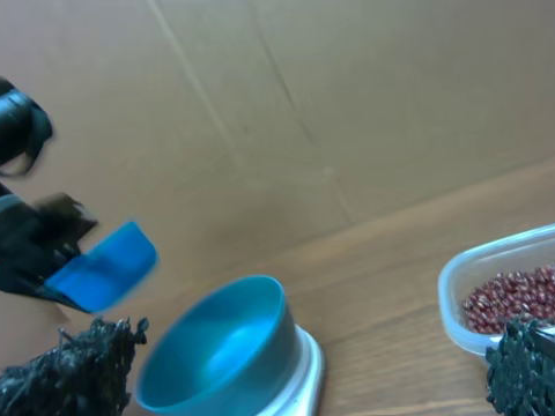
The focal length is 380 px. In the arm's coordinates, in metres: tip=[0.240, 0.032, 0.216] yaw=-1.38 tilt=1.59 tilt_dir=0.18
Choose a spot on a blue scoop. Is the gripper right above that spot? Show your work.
Blue scoop: pixel (102, 275)
Going straight down, the gripper lands: below the image
Error right in the image: about -0.219 m
Error up in the image: about 0.200 m
Image right, in the arm's axes = (cos(yaw), sin(yaw)) = (cos(-1.38), sin(-1.38)) = (0.190, -0.982)
Image up, in the arm's axes = (-sin(yaw), cos(yaw)) = (0.982, 0.190)
Move = error right * image right + error up * image up = -0.219 * (0.190, -0.982) + 0.200 * (0.982, 0.190) = (0.155, 0.253) m
New position = tip + move = (0.240, 0.032) + (0.155, 0.253) = (0.395, 0.285) m
Length of the move = sqrt(0.155^2 + 0.253^2) = 0.297 m
Lined up (within 0.02 m)? 0.297 >= 0.02, so no
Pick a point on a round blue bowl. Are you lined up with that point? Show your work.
Round blue bowl: pixel (217, 370)
Going straight down, the gripper lands: below the image
Error right in the image: about -0.223 m
Error up in the image: about 0.246 m
Image right, in the arm's axes = (cos(yaw), sin(yaw)) = (cos(-1.38), sin(-1.38)) = (0.190, -0.982)
Image up, in the arm's axes = (-sin(yaw), cos(yaw)) = (0.982, 0.190)
Move = error right * image right + error up * image up = -0.223 * (0.190, -0.982) + 0.246 * (0.982, 0.190) = (0.199, 0.266) m
New position = tip + move = (0.240, 0.032) + (0.199, 0.266) = (0.439, 0.298) m
Length of the move = sqrt(0.199^2 + 0.266^2) = 0.332 m
Lined up (within 0.02 m)? 0.332 >= 0.02, so no
